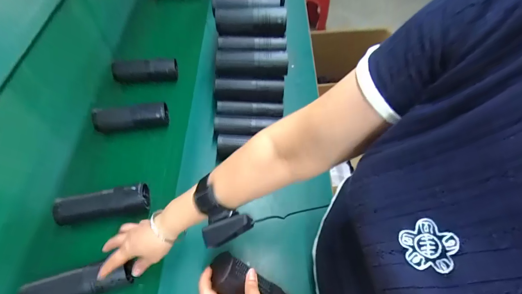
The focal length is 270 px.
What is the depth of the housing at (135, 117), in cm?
63.2
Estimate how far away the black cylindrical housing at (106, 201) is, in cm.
52.8
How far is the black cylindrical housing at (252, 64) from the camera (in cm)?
60.6
